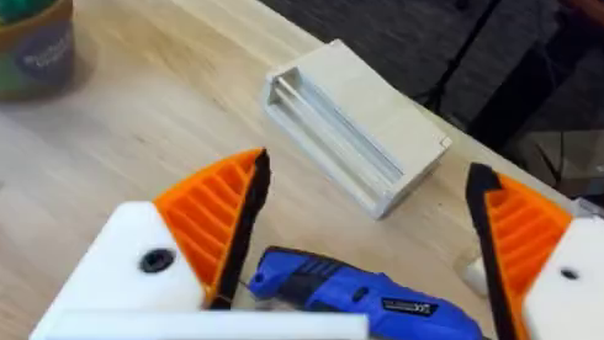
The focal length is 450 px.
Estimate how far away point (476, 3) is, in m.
2.529
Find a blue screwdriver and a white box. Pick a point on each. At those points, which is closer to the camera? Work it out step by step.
Blue screwdriver: pixel (366, 297), depth ≈ 37.3 cm
White box: pixel (354, 137), depth ≈ 47.7 cm
Depths: 37.3 < 47.7
Answer: blue screwdriver
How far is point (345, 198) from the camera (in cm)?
47.2
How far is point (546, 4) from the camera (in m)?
2.783
